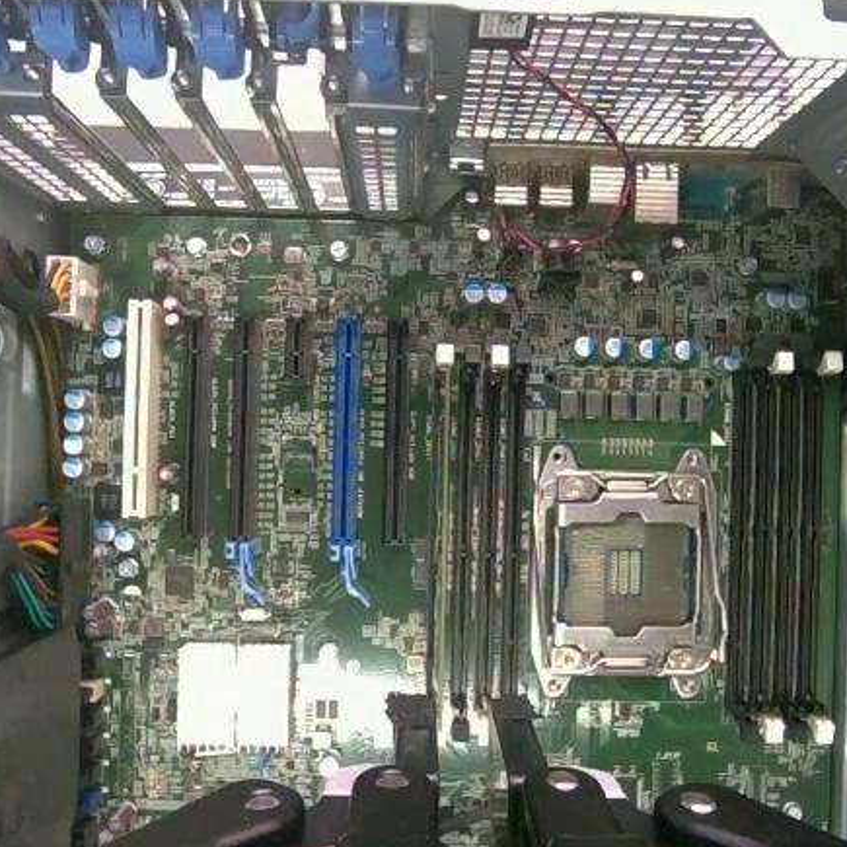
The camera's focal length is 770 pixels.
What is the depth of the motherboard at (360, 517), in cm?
32.0
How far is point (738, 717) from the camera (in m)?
0.313
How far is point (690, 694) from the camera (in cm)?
32.1
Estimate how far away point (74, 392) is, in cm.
30.8
